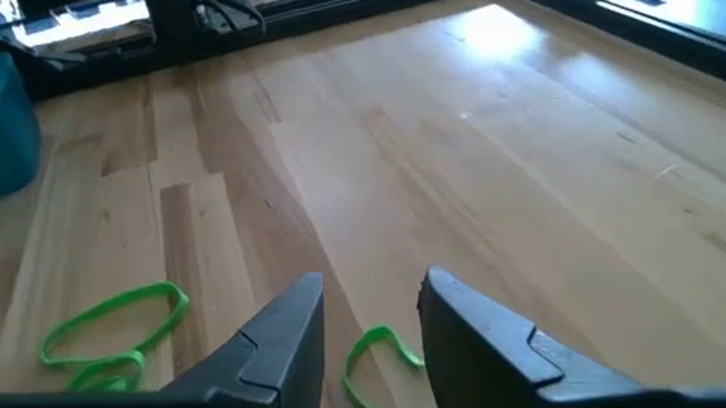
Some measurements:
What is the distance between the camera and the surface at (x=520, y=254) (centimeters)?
25.5 centimeters
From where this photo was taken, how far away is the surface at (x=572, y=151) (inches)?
12.5 inches
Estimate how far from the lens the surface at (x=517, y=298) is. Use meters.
0.233 meters
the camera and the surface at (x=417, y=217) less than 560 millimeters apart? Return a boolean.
true
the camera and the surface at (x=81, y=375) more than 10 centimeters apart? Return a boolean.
true
